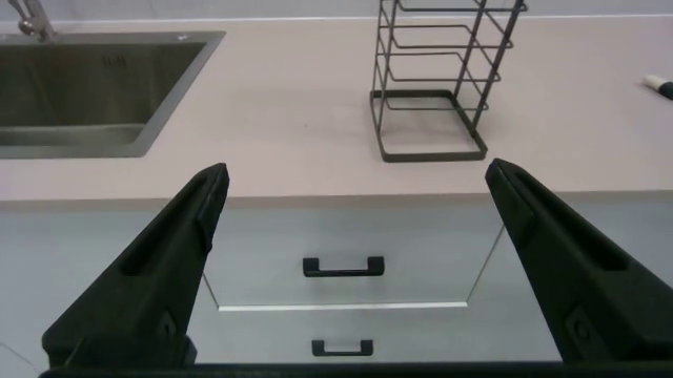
Question: Estimate depth: the point at <608, 197>.
Answer: 341 millimeters from the camera.

Question: Estimate depth: the drawer handle seen at <344, 273>.
Answer: 422 millimeters from the camera.

Question: Estimate depth: the point at <145, 142>.
Answer: 388 millimeters from the camera.

Question: Estimate depth: the point at <617, 162>.
Answer: 370 millimeters from the camera.

